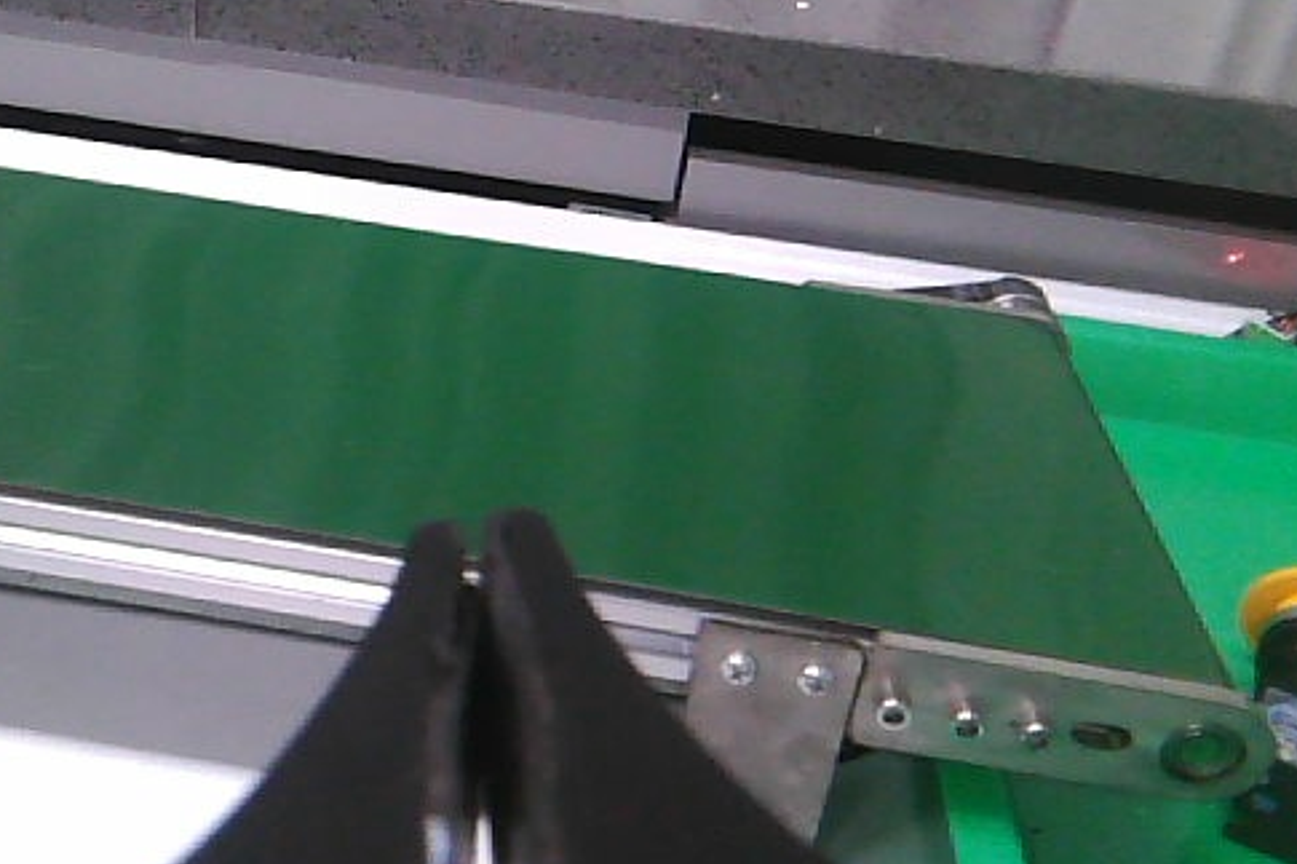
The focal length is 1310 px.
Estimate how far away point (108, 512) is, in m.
0.29
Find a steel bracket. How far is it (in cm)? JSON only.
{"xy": [1014, 723], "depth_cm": 27.0}
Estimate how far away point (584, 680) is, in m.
0.09
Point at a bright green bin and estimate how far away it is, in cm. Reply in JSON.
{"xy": [1202, 536], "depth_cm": 42.7}
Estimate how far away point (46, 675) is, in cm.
33.4
